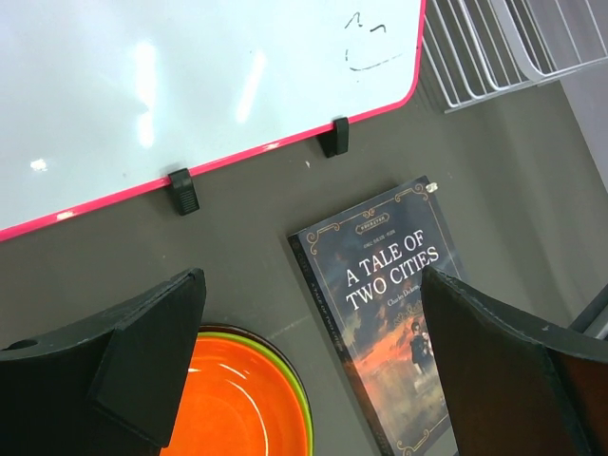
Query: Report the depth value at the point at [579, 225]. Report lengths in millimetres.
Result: About 531 millimetres from the camera.
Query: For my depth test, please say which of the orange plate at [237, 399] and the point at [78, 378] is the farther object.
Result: The orange plate at [237, 399] sits farther back.
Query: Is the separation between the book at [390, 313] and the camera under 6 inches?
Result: no
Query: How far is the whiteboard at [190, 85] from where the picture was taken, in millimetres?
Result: Close to 227 millimetres.
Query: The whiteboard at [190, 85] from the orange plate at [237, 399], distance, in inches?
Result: About 8.0 inches.
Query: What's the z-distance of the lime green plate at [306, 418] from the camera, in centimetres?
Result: Somewhere near 25.4 centimetres.
